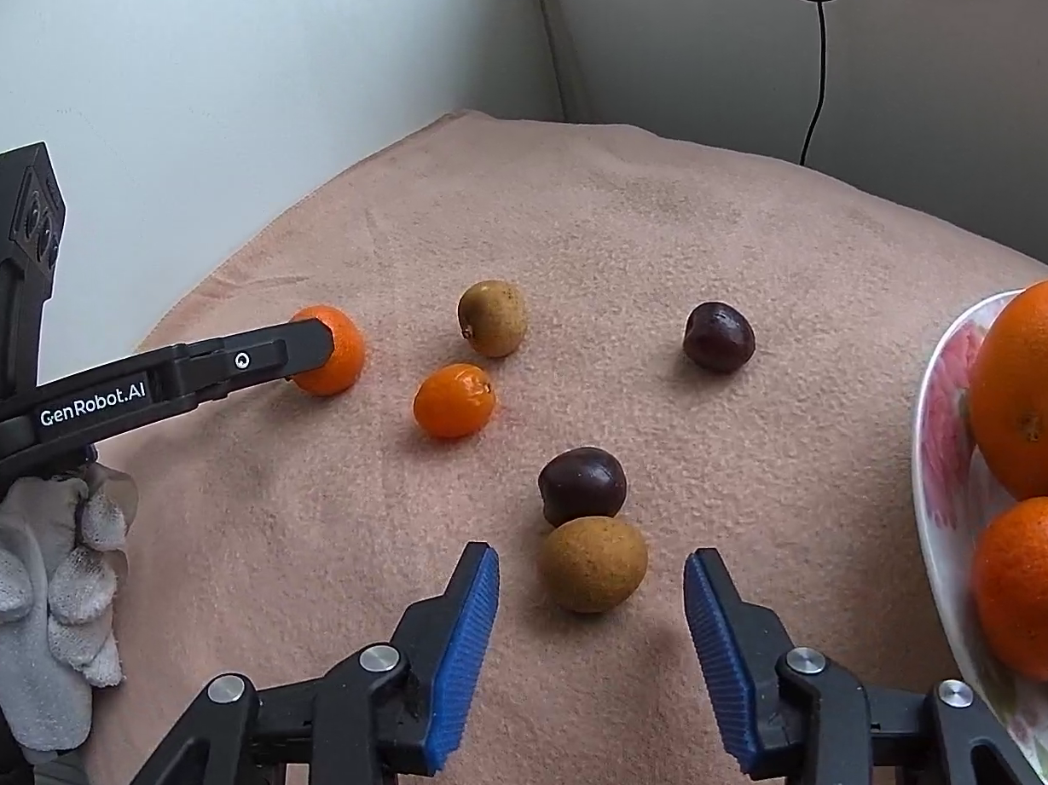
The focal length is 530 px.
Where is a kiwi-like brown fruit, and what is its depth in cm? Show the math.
Location: (494, 317)
Endpoints: (484, 280), (502, 358)
Size in pixels = √((502 - 484)² + (358 - 280)²) = 80 px
Real size ≈ 3.0 cm
Depth = focal length · real size / size in pixels = 530 · 3.0 / 80 = 19.9 cm
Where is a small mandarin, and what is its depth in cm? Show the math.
Location: (455, 401)
Endpoints: (416, 422), (493, 383)
Size in pixels = √((493 - 416)² + (422 - 383)²) = 86 px
Real size ≈ 3.0 cm
Depth = focal length · real size / size in pixels = 530 · 3.0 / 86 = 18.5 cm
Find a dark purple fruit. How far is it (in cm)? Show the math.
Location: (583, 486)
Endpoints: (539, 492), (625, 476)
Size in pixels = √((625 - 539)² + (492 - 476)²) = 87 px
Real size ≈ 2.4 cm
Depth = focal length · real size / size in pixels = 530 · 2.4 / 87 = 14.6 cm
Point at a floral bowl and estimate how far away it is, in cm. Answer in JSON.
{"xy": [946, 418], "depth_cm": 12.1}
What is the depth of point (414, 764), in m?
0.061
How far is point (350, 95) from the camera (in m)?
0.301
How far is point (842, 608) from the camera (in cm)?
12.2
